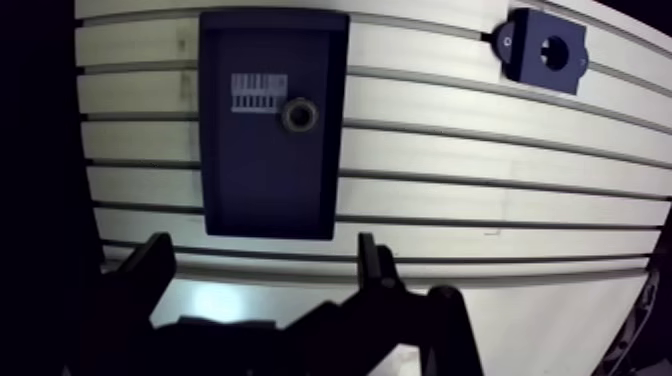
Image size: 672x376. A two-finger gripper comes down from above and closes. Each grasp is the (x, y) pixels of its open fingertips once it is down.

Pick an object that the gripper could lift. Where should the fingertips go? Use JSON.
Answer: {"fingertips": [[290, 88], [310, 139]]}

